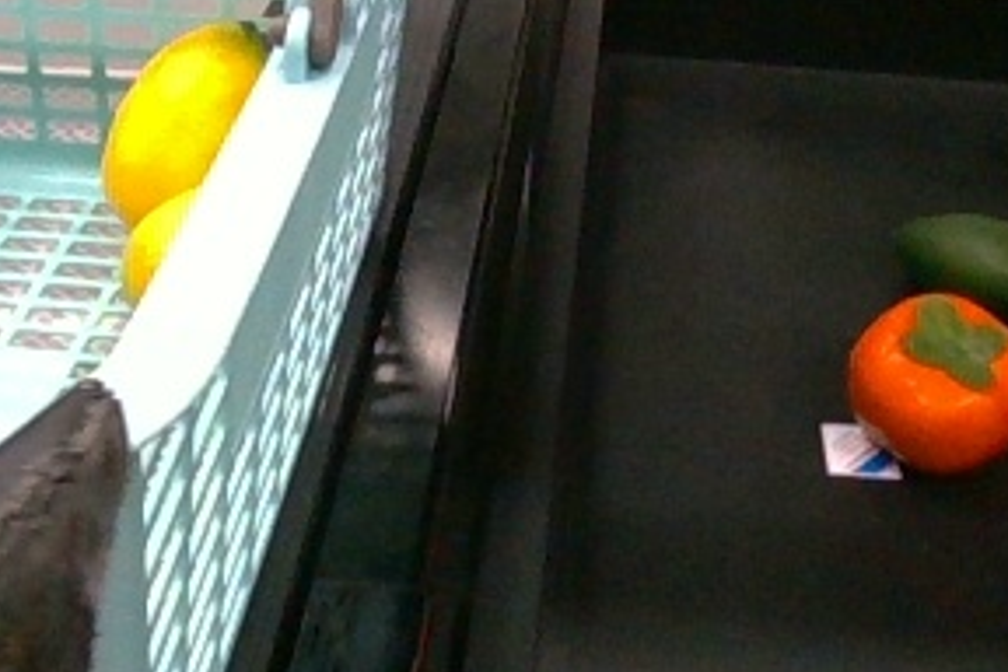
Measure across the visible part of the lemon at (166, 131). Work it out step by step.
True span ≈ 8.1 cm
Edge pixels: (121, 214), (228, 21)
Span in pixels = √((228 - 121)² + (214 - 21)²) = 221 px
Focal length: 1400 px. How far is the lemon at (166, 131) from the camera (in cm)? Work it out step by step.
Distance from the camera = focal length × true span / span in pixels = 1400 × 8.1 / 221 = 51.3 cm
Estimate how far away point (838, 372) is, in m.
0.727
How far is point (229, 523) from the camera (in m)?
0.331
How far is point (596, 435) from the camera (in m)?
0.685
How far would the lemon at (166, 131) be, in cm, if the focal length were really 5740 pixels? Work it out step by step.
Distance from the camera = focal length × true span / span in pixels = 5740 × 8.1 / 221 = 210.4 cm
